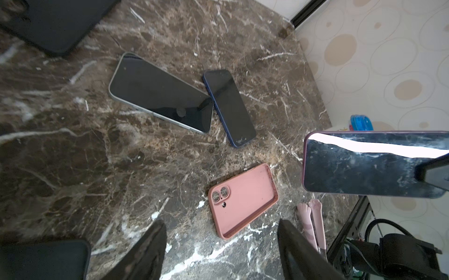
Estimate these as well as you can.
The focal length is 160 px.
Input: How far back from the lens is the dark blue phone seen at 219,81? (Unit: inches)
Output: 11.9 in
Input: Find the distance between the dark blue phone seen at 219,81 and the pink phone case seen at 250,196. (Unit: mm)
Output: 210 mm
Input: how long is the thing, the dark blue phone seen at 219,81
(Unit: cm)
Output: 14.5 cm
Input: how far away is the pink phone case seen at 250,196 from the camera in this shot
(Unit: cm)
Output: 28.1 cm
